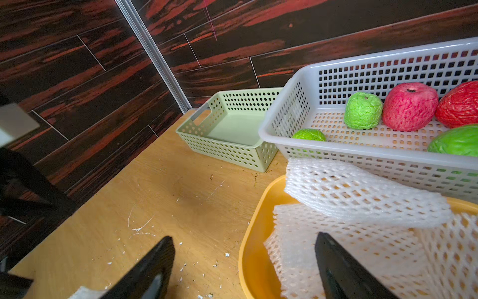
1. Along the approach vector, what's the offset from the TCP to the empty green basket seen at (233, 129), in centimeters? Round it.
43
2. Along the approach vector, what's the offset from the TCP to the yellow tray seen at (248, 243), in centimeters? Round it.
8
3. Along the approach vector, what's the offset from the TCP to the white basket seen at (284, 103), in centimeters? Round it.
29
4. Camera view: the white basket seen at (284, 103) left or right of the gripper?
right
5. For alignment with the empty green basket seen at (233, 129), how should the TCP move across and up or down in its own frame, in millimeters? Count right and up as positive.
[-31, -99]
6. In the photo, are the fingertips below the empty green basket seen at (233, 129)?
yes
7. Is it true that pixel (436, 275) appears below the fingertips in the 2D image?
yes
